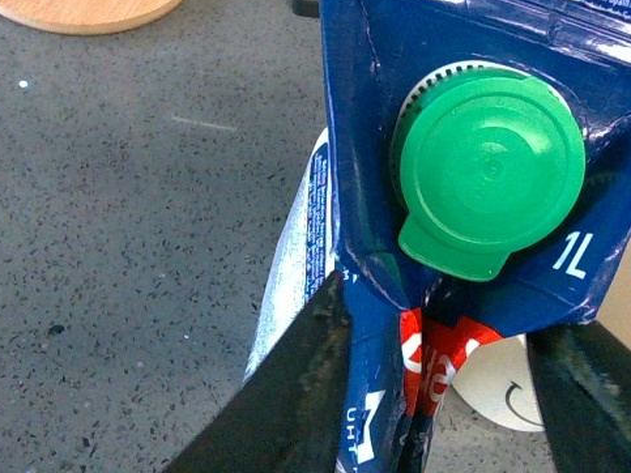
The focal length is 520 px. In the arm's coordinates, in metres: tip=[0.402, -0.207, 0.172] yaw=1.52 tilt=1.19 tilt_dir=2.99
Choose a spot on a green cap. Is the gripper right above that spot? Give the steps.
Green cap: pixel (490, 170)
Spot straight below the gripper: (425, 277)
Gap right in the image: about -0.001 m
Gap up in the image: about 0.003 m
Image right, in the arm's axes = (cos(yaw), sin(yaw)) = (cos(1.52), sin(1.52)) = (0.051, 0.999)
Image up, in the arm's axes = (-sin(yaw), cos(yaw)) = (-0.999, 0.051)
Move = gap right * image right + gap up * image up = -0.001 * (0.051, 0.999) + 0.003 * (-0.999, 0.051) = (-0.003, -0.001) m
New position = tip + move = (0.402, -0.207) + (-0.003, -0.001) = (0.399, -0.208) m
Distance to move = sqrt((-0.003)^2 + (-0.001)^2) = 0.003 m
Lined up (within 0.02 m)? 0.003 < 0.02, so yes
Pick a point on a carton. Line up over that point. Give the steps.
Carton: pixel (485, 54)
Spot straight below the gripper: (425, 277)
Gap right in the image: about -0.004 m
Gap up in the image: about 0.019 m
Image right, in the arm's axes = (cos(yaw), sin(yaw)) = (cos(1.52), sin(1.52)) = (0.051, 0.999)
Image up, in the arm's axes = (-sin(yaw), cos(yaw)) = (-0.999, 0.051)
Move = gap right * image right + gap up * image up = -0.004 * (0.051, 0.999) + 0.019 * (-0.999, 0.051) = (-0.019, -0.003) m
New position = tip + move = (0.402, -0.207) + (-0.019, -0.003) = (0.383, -0.210) m
Distance to move = sqrt((-0.019)^2 + (-0.003)^2) = 0.019 m
Lined up before moving (within 0.02 m)? 0.019 < 0.02, so yes
